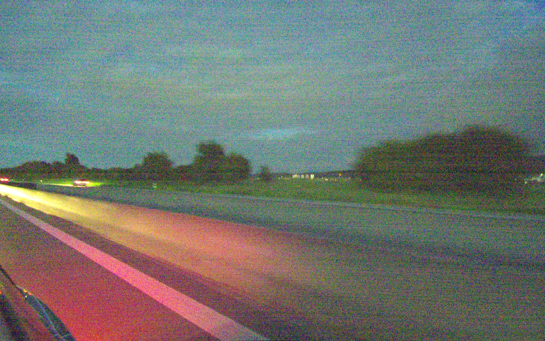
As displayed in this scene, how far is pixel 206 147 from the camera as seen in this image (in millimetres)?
46391

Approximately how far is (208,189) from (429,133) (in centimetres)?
2612

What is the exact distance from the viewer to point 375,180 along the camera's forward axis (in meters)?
26.1

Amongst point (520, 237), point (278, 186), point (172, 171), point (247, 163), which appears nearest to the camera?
point (520, 237)

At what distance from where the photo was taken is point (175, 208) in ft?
37.0

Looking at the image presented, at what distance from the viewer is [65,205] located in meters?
10.0

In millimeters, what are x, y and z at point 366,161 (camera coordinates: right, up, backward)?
(9273, 740, -26850)

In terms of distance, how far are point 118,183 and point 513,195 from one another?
235 feet

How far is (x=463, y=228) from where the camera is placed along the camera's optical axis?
484cm

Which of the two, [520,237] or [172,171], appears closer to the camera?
[520,237]

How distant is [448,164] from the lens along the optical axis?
2246 centimetres

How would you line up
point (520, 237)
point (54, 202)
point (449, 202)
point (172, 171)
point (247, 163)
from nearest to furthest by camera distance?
1. point (520, 237)
2. point (54, 202)
3. point (449, 202)
4. point (247, 163)
5. point (172, 171)

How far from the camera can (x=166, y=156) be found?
195 ft

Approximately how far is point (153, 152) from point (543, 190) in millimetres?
60340

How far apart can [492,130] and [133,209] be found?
2529 centimetres

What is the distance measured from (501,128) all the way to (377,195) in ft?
33.0

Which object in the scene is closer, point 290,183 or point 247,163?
point 290,183

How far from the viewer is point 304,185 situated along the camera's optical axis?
31.9 meters

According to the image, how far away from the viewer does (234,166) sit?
1577 inches

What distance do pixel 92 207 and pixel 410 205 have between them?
19.3 metres

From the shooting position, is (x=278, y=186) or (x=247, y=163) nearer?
(x=278, y=186)

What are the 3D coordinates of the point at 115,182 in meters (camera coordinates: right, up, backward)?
(-38.04, -3.10, -70.61)

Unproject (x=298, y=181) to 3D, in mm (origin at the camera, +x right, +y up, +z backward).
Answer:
(3724, -1467, -35175)
